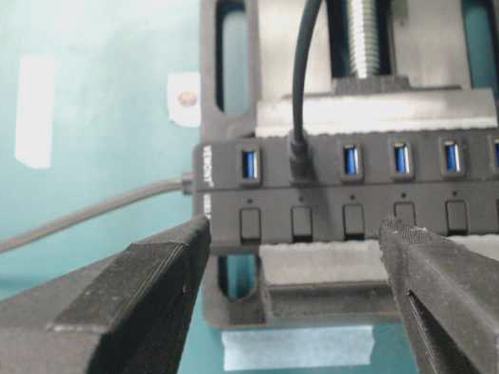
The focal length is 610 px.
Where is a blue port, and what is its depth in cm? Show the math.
Position in the image: (452, 149)
Opposite edges: (451, 141), (454, 172)
Span in pixels = sqrt((454 - 451)^2 + (172 - 141)^2) = 31 px
Real span ≈ 1.3 cm
Distance from the camera = focal length * real span / span in pixels = 610 * 1.3 / 31 = 25.6 cm
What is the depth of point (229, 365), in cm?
29.0
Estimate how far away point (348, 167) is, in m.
0.253
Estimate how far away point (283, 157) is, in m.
0.253
